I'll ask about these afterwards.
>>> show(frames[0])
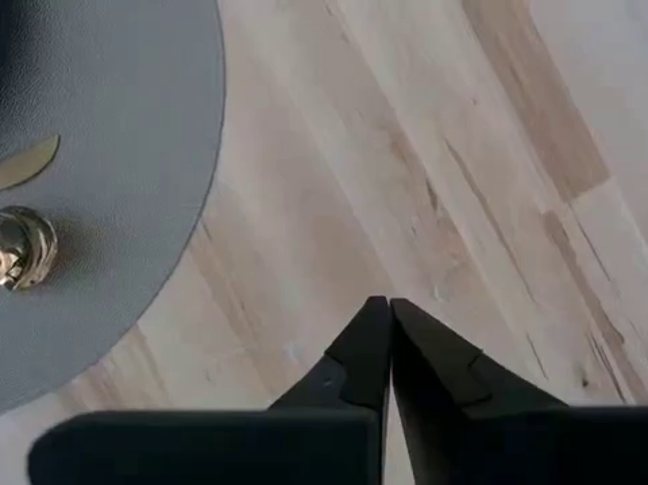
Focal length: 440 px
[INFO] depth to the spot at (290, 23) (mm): 232
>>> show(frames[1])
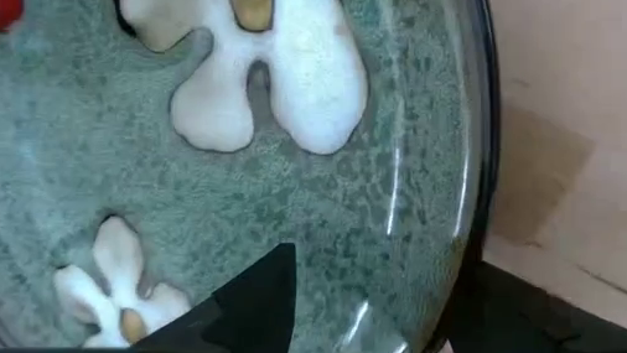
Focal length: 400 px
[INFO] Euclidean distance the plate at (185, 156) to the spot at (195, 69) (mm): 27
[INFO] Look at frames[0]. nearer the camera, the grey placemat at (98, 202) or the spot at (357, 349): spot at (357, 349)
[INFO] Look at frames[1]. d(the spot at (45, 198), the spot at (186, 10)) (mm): 97
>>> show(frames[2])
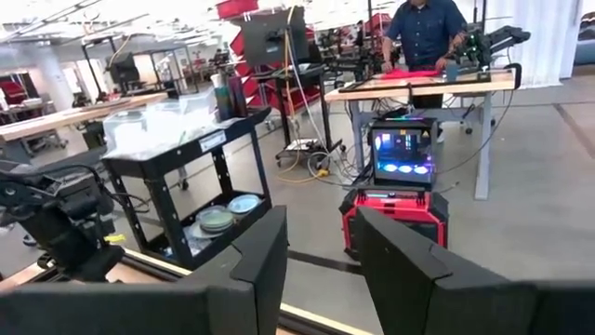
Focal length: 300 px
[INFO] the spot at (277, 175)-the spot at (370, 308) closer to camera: spot at (370, 308)
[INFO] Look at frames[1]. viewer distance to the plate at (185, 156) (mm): 131
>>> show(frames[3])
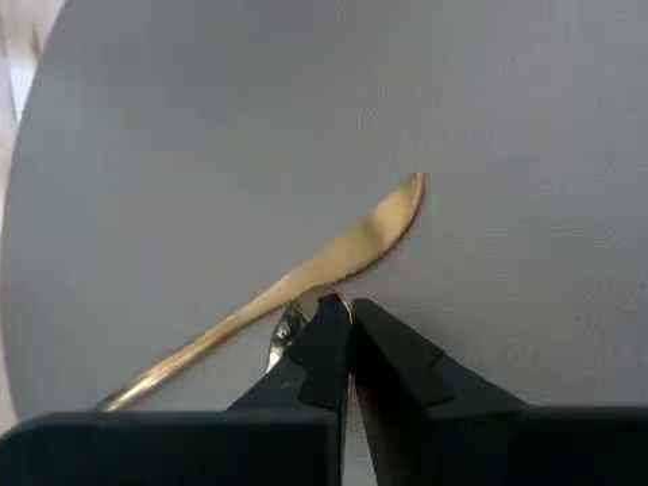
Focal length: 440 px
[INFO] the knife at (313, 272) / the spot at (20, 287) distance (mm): 230
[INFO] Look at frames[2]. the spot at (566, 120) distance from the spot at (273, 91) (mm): 3287
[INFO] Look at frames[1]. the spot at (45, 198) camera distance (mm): 160
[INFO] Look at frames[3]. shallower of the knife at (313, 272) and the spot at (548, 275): spot at (548, 275)
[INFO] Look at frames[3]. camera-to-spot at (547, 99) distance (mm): 118
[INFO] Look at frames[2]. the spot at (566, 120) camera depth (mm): 3297
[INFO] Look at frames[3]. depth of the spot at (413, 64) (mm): 141
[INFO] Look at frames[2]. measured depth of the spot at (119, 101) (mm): 2746
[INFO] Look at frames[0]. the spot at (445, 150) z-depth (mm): 230
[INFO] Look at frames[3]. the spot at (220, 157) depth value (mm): 185
